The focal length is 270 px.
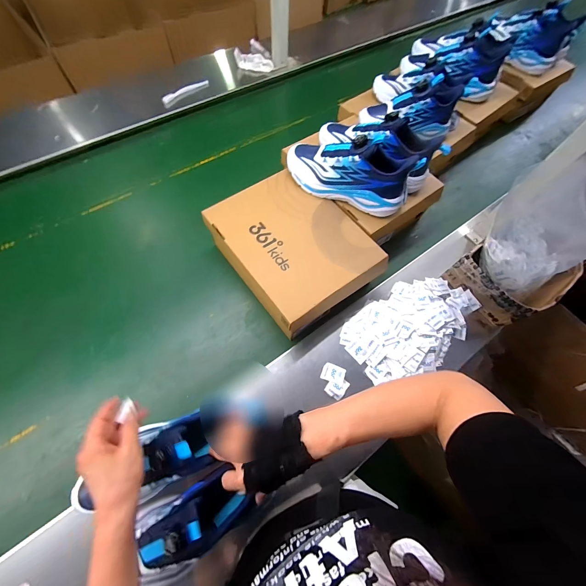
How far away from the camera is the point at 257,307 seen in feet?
2.04

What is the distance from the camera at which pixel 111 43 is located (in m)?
1.32

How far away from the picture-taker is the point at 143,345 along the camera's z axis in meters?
0.58

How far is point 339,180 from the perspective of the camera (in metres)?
0.56

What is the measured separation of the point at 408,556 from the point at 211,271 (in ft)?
2.09

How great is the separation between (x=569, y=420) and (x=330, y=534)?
3.823 ft

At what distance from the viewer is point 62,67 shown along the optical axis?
4.131 ft

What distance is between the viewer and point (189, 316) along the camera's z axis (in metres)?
0.63

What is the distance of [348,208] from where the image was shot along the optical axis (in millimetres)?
599

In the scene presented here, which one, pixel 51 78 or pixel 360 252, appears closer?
pixel 360 252

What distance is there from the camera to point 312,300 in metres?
0.50

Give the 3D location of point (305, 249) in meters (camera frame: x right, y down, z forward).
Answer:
(0.024, -0.087, 0.546)

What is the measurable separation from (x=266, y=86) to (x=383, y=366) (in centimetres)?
104.5

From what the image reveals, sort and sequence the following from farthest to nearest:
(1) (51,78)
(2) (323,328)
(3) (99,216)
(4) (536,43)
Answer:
(1) (51,78), (4) (536,43), (3) (99,216), (2) (323,328)

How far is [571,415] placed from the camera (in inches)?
35.77

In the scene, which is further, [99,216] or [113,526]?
[99,216]

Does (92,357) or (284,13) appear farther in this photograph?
(284,13)

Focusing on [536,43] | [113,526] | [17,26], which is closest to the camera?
[113,526]

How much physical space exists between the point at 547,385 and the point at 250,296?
1048 mm

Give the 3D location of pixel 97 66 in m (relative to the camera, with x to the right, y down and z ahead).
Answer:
(-0.963, -1.112, 1.340)

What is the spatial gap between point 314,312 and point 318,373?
4.78 inches

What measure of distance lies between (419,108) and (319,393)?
2.236 ft

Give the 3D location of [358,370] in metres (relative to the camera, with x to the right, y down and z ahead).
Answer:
(0.130, 0.153, 0.540)
